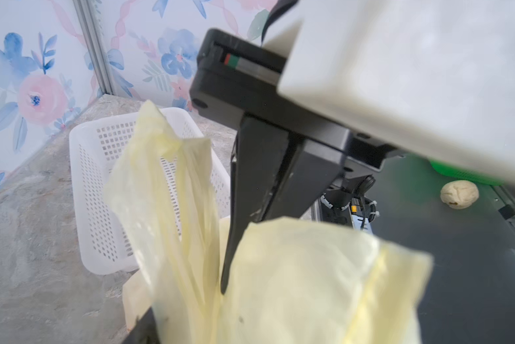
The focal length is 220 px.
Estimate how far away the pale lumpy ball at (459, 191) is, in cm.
51.9
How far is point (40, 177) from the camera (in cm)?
51.1
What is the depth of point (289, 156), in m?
0.094
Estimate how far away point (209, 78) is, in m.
0.088
